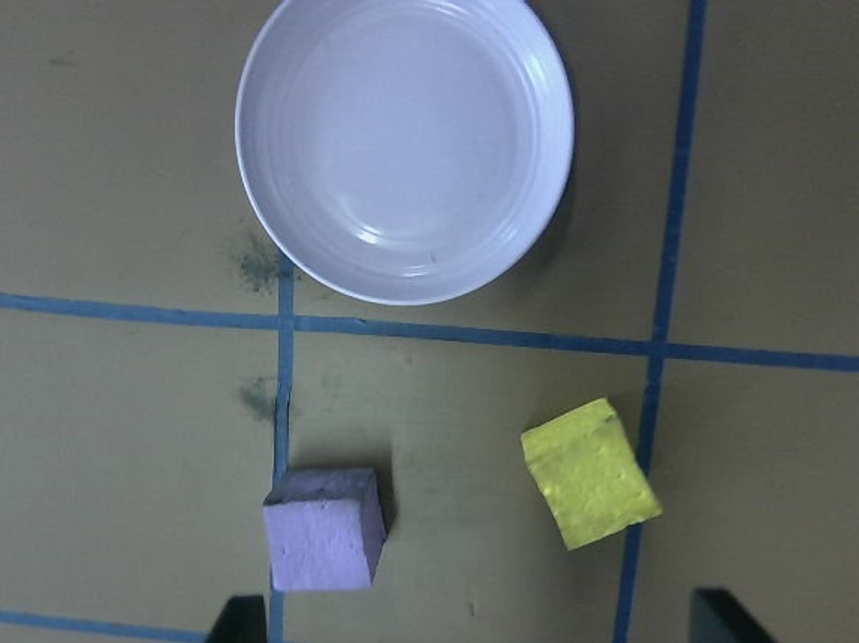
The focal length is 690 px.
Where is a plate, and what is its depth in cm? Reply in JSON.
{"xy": [406, 126], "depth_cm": 42.6}
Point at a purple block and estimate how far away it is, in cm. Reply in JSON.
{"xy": [322, 512], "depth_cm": 41.3}
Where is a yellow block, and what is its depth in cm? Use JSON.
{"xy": [579, 456], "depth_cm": 39.7}
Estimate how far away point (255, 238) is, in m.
0.447
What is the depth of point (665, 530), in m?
0.462
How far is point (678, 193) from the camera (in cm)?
42.4
